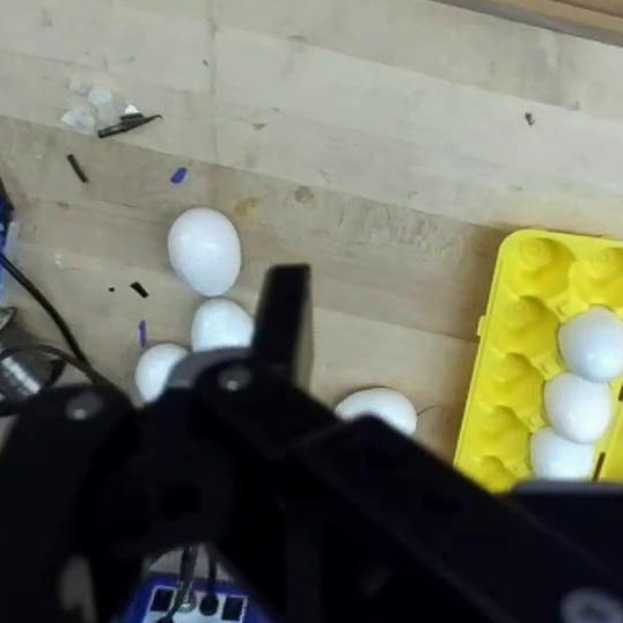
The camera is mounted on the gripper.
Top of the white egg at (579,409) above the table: 5.9 cm
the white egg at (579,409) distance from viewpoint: 55.6 cm
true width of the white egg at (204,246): 4.4 cm
